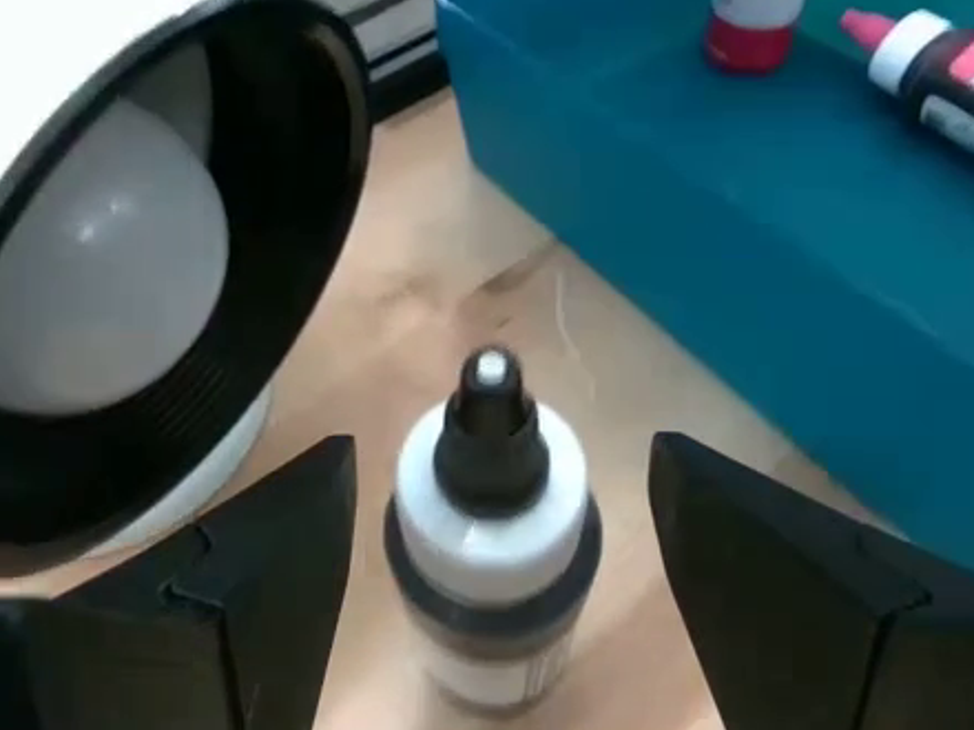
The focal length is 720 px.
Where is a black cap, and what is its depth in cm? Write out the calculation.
Position in the image: (490, 452)
Edge pixels: (443, 430), (539, 430)
Span in the image = 539 - 443 = 96 px
Physical span ≈ 1.1 cm
Depth = focal length * physical span / span in the image = 720 * 1.1 / 96 = 8.3 cm
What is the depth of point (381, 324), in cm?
23.5
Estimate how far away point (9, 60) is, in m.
0.08
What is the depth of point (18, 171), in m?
0.07
